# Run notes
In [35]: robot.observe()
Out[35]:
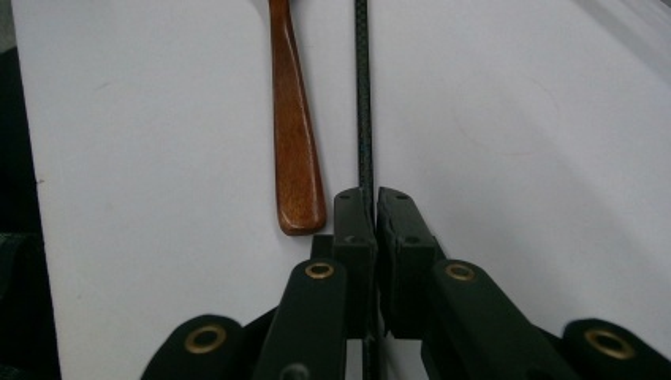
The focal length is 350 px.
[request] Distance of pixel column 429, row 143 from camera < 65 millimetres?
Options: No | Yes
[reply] No
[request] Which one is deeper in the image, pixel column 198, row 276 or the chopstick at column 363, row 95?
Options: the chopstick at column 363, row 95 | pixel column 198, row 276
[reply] the chopstick at column 363, row 95
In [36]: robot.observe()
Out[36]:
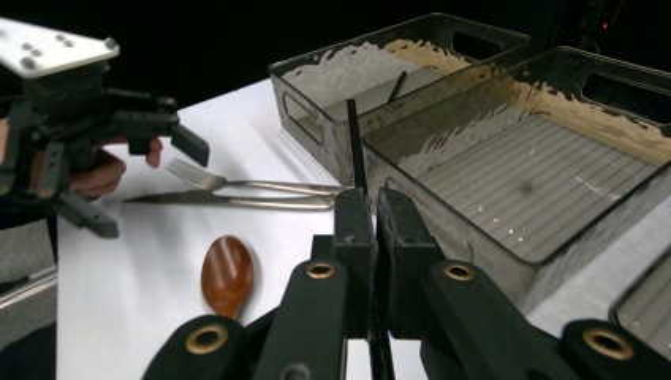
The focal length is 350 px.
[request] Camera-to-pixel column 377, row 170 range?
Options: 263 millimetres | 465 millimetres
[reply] 263 millimetres
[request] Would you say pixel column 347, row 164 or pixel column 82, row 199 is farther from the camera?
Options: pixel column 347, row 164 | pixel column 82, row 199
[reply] pixel column 347, row 164
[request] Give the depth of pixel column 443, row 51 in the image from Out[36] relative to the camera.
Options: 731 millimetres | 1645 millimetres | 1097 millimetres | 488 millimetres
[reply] 488 millimetres
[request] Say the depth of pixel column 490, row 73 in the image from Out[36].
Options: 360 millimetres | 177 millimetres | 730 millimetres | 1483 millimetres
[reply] 360 millimetres
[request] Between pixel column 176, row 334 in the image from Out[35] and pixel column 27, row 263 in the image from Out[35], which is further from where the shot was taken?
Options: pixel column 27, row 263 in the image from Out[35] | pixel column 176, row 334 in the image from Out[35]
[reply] pixel column 27, row 263 in the image from Out[35]
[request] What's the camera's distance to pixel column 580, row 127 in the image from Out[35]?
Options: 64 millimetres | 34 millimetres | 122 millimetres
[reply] 122 millimetres
